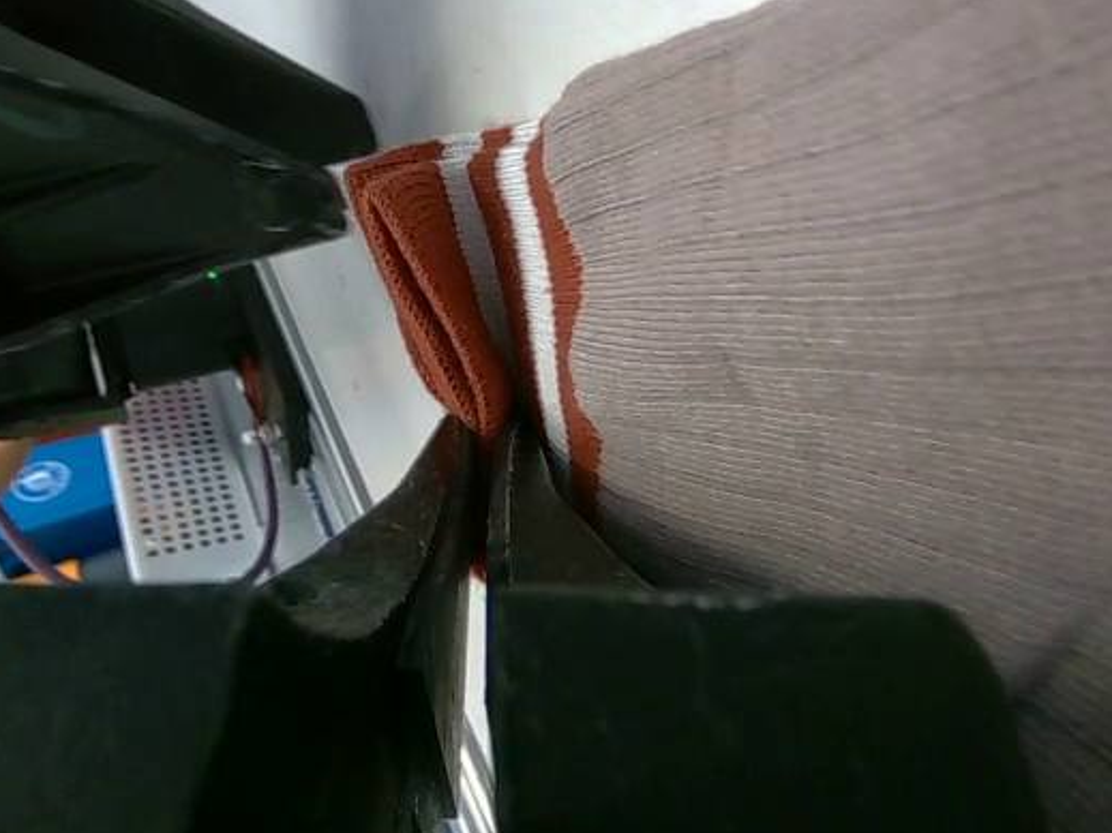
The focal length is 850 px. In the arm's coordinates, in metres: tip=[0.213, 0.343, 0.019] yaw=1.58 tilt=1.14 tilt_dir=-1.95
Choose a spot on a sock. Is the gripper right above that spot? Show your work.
Sock: at (825, 279)
Where the gripper would land: (518, 426)
Offset right in the image ≈ 0.060 m
Offset up in the image ≈ 0.054 m
Image right, in the arm's axes = (cos(yaw), sin(yaw)) = (cos(1.58), sin(1.58)) = (-0.009, 1.000)
Image up, in the arm's axes = (-sin(yaw), cos(yaw)) = (-1.000, -0.009)
Move = offset right · image right + offset up · image up = 0.060 · (-0.009, 1.000) + 0.054 · (-1.000, -0.009) = (-0.055, 0.060) m
New position = tip + move = (0.213, 0.343) + (-0.055, 0.060) = (0.158, 0.403) m
Length of the move = √((-0.055)² + 0.060²) = 0.081 m
Lined up (within 0.02 m)? 0.081 ≥ 0.02, so no
